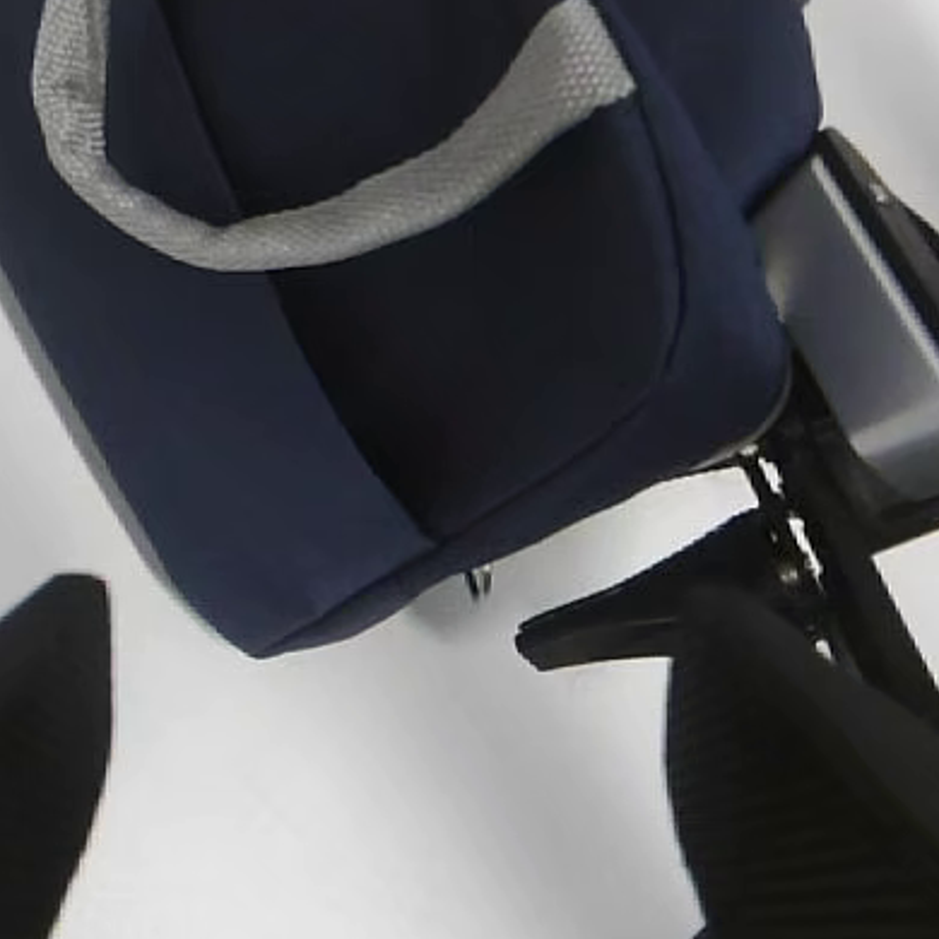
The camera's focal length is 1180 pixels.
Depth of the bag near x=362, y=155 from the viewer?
approximately 9.6 in
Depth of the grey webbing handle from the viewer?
approximately 8.0 in
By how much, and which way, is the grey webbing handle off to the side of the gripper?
1.1 in right
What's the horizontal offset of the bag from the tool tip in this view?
0.3 in left
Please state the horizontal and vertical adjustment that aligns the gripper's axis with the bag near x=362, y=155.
0.3 in left, then 1.1 in up
